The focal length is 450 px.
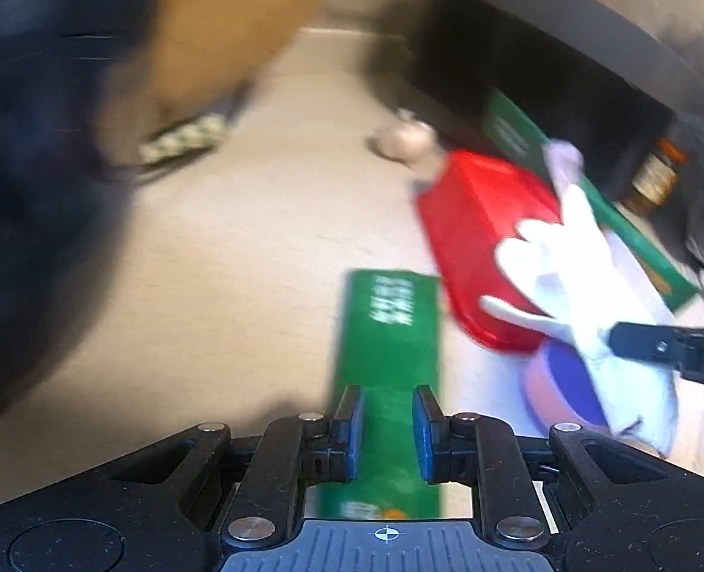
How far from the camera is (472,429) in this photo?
9.8 centimetres

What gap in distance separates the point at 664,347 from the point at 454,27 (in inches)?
15.04

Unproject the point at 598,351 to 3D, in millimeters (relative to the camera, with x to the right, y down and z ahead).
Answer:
(130, 35, 215)

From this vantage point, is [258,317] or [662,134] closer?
[258,317]

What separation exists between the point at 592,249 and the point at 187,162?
0.298m

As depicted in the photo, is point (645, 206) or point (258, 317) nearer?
point (258, 317)

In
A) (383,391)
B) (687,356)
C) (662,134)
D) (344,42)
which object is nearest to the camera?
(687,356)

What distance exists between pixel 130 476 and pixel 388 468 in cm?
13.1

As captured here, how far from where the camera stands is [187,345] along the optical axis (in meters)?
0.224

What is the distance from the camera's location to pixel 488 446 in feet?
0.278

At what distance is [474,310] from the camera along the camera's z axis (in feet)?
0.930

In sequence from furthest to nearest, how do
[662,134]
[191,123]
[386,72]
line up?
[386,72] → [662,134] → [191,123]

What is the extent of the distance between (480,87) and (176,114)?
0.288 m

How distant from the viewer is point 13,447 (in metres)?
0.153

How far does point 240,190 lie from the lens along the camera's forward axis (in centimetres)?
32.9

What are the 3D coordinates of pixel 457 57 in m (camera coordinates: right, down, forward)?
(0.106, -0.237, 0.418)

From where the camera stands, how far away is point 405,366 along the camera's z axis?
22.8cm

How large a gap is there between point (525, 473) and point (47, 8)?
151 millimetres

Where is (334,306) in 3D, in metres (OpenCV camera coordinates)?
(-0.010, 0.013, 0.274)

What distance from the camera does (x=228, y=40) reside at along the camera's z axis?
29.7 centimetres

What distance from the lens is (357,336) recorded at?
24.2 centimetres

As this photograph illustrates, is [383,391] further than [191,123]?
No

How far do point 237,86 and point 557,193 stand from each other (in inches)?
10.46
